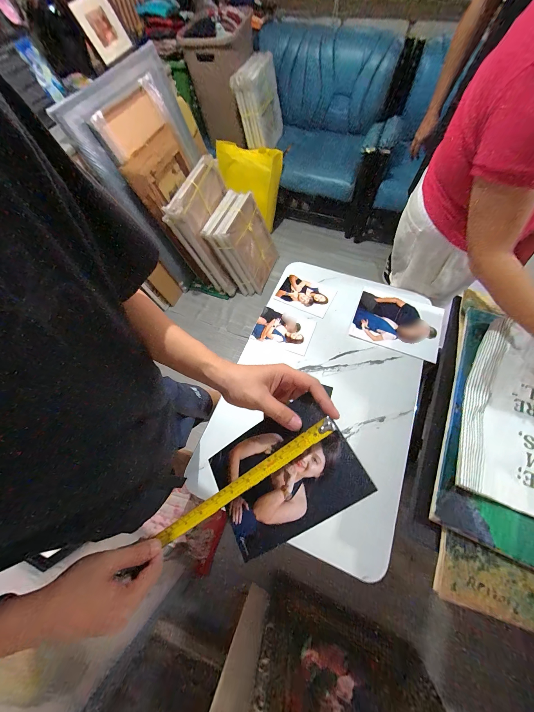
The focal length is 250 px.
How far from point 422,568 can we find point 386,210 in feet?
5.68

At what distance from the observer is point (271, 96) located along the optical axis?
148.7cm

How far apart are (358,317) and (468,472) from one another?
0.48 m

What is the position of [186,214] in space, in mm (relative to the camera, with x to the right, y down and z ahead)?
(-398, -696, 1237)

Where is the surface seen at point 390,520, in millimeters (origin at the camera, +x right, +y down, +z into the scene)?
(285, 379, 580)

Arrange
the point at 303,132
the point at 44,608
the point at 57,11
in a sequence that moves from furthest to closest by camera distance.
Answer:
the point at 303,132
the point at 57,11
the point at 44,608

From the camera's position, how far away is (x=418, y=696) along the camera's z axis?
0.74 m

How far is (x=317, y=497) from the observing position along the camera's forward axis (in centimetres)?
27.2

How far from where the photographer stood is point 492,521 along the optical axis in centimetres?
46.0

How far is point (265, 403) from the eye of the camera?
29.4 centimetres

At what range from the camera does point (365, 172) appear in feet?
5.05

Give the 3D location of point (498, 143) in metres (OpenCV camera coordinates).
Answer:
(0.558, -0.512, 0.605)

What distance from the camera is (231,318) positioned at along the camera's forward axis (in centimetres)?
155.3

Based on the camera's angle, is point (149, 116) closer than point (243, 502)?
No

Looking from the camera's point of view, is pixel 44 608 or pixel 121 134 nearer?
pixel 44 608

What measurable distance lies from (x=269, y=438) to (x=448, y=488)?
1.353ft

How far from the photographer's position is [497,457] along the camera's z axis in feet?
1.60

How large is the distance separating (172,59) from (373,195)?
147.6 centimetres

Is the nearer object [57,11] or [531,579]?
[531,579]

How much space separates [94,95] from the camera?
46.64 inches

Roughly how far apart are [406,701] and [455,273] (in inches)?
49.26

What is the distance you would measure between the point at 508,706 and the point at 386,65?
309.5 centimetres

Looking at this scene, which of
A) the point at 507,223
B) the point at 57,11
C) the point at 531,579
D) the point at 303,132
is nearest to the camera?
the point at 531,579
